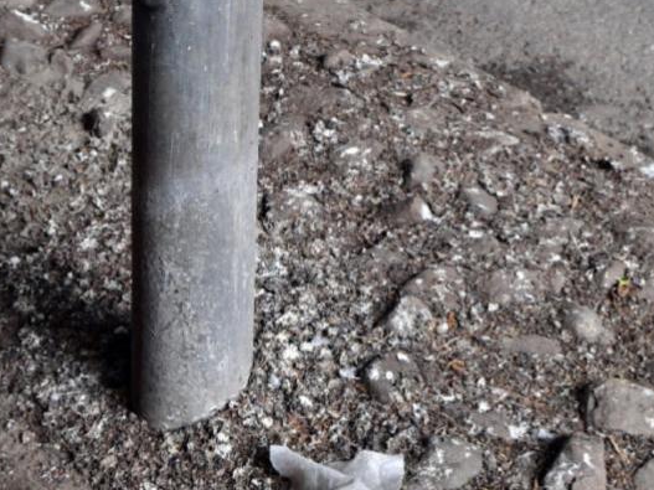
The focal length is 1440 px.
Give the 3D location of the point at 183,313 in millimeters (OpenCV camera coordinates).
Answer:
(-330, 157, 3301)

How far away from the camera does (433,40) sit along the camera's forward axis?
5401 mm

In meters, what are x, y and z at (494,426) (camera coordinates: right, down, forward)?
(0.40, 0.44, 3.51)

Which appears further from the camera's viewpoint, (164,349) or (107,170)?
(107,170)

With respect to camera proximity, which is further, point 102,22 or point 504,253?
point 102,22

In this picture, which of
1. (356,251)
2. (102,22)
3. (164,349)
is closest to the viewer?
(164,349)

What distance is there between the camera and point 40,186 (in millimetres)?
4244

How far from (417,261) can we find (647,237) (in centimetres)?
67

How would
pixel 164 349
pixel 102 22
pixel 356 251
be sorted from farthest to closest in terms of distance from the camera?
pixel 102 22 > pixel 356 251 > pixel 164 349

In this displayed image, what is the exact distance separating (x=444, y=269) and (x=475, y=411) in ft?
1.76

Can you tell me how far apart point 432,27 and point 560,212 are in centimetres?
146

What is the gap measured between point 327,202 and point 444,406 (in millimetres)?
883

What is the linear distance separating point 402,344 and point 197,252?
0.73 meters

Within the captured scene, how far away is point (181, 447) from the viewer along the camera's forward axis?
3.42m

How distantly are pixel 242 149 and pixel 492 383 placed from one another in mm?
942

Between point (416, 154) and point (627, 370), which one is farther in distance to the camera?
point (416, 154)

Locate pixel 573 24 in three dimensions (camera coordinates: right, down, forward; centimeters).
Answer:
(93, -83, 551)

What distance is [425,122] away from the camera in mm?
4596

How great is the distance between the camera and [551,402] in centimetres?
360

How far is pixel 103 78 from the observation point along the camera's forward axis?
4694mm

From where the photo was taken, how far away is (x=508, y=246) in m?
4.08

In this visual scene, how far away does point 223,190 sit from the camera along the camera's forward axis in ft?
10.4

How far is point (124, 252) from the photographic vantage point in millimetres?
3999
